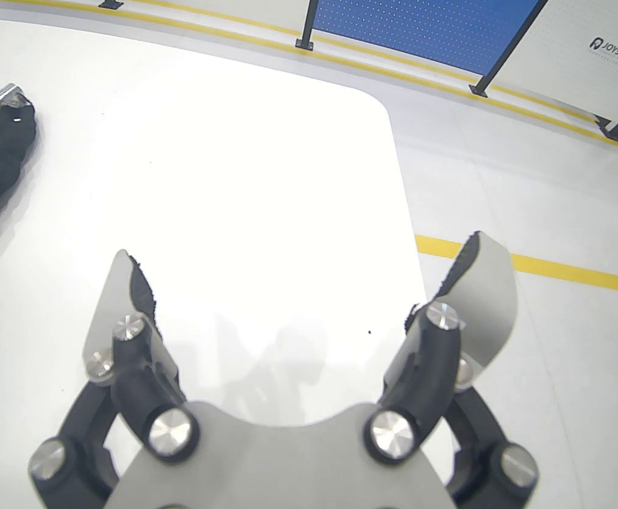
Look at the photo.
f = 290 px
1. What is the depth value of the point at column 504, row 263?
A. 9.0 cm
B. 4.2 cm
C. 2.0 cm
A
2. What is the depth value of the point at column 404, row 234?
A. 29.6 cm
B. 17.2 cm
A
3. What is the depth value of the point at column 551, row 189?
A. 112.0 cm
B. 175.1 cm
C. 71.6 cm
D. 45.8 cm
B
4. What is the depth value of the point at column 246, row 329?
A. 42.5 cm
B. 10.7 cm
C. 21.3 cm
C
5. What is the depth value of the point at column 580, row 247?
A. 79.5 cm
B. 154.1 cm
B
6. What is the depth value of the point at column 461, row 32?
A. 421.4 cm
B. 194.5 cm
B
